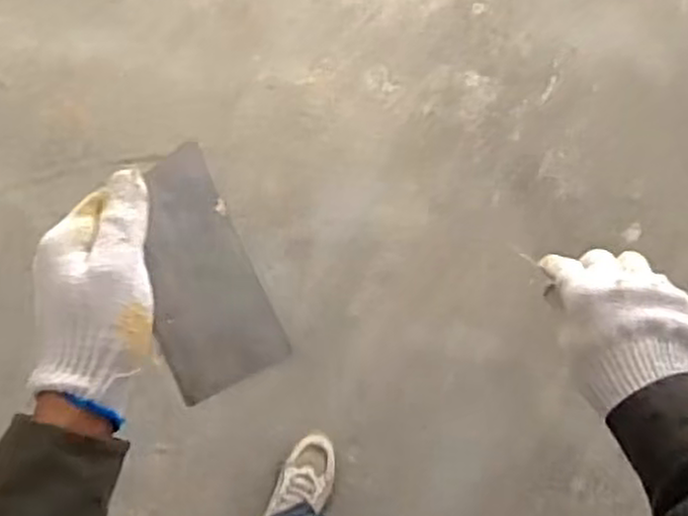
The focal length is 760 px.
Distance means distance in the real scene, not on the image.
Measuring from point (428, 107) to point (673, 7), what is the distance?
1.925 feet

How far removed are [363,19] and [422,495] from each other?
0.973m

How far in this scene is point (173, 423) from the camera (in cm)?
139.6

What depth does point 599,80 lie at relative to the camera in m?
1.626

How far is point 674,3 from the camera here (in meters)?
1.633

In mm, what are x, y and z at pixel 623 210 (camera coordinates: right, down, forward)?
(569, -98, 1539)

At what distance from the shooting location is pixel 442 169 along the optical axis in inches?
60.85

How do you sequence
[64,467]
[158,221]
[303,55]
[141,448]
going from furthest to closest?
[303,55], [141,448], [158,221], [64,467]

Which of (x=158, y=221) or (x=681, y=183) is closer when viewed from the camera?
(x=158, y=221)

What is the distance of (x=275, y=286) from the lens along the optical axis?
57.11 inches

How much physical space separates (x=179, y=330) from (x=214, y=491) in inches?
40.99

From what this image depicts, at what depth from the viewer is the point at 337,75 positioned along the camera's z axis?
61.75 inches

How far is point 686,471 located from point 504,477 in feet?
3.402

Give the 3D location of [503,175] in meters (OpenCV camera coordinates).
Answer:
(0.327, -0.169, 1.549)

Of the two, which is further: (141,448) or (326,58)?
(326,58)

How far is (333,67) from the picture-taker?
1570mm

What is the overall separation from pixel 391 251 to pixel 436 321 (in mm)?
163

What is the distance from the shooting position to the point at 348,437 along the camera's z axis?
1.449m

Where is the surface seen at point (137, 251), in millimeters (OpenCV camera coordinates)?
(-112, -3, 410)

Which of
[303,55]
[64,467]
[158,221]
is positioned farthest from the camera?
[303,55]

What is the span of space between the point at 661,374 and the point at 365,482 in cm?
101.5

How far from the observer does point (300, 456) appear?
1381 mm

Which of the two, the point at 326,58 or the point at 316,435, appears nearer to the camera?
the point at 316,435
